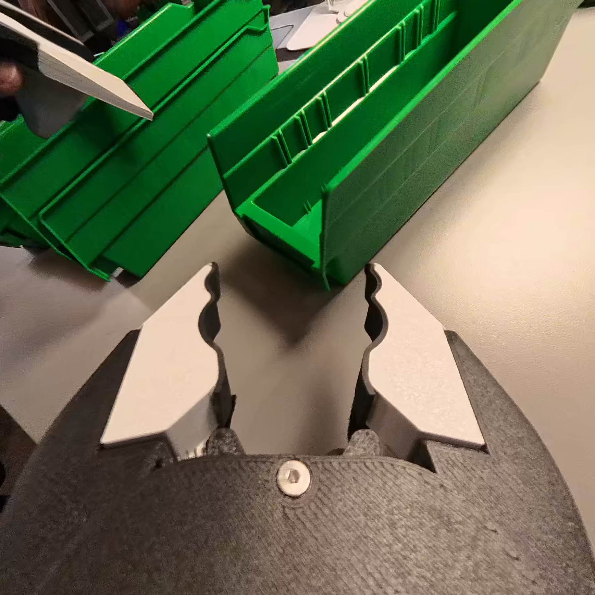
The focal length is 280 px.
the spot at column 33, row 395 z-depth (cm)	25.3
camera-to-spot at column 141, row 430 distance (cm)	6.2
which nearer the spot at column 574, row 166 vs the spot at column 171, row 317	spot at column 171, row 317
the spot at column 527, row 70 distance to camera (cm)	20.3
